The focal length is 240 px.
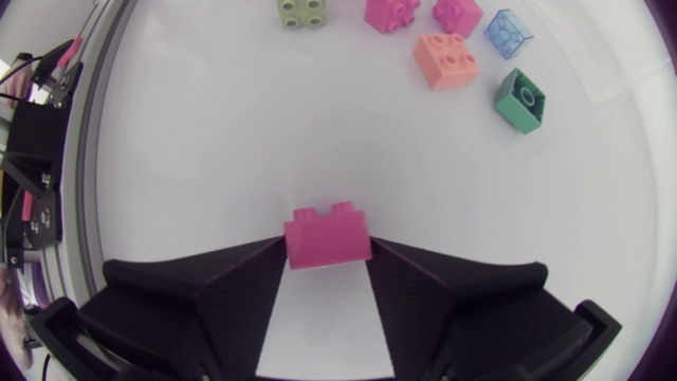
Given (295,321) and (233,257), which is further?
(295,321)

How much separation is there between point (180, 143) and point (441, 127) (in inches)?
6.33

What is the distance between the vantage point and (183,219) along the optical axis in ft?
0.399

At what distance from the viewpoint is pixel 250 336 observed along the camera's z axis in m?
0.077

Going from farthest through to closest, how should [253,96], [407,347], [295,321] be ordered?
[253,96], [295,321], [407,347]

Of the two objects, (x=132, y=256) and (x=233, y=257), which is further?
(x=132, y=256)

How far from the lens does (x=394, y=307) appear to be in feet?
0.273

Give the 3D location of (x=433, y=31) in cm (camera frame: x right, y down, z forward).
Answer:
(7.9, -11.1, 14.5)

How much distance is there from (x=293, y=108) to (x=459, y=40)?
11.6cm

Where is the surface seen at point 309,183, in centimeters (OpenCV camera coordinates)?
(-1.0, 0.3, 12.5)

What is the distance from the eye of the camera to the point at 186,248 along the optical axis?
0.389ft

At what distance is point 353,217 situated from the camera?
0.116 meters

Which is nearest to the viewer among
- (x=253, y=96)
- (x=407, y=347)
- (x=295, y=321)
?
(x=407, y=347)

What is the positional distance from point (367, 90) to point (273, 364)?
17.1 centimetres

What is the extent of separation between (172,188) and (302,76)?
4.14 inches

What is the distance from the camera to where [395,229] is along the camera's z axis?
0.119m

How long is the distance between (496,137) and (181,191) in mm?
201

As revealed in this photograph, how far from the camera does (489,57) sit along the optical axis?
14.0 cm

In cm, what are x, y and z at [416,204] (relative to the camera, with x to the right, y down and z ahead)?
(4.6, 1.4, 12.2)

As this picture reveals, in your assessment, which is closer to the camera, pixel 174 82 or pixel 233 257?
pixel 233 257

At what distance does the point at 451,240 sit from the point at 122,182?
21.9cm

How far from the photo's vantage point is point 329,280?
11.5cm

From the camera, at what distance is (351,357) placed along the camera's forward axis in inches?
4.18
